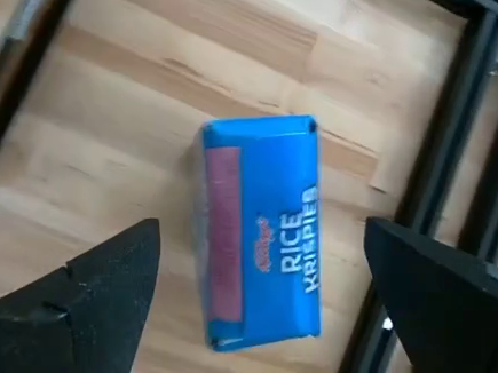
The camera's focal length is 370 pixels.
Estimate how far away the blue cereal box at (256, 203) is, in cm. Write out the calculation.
Actual size ≈ 7.2 cm
Endpoints: (255, 117), (259, 344)
Size in pixels = √((259 − 255)² + (344 − 117)²) = 227 px
Distance from the camera = focal length × actual size / size in pixels = 370 × 7.2 / 227 = 11.7 cm
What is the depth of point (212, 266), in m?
0.12
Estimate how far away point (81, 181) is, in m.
0.23
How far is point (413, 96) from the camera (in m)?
0.27
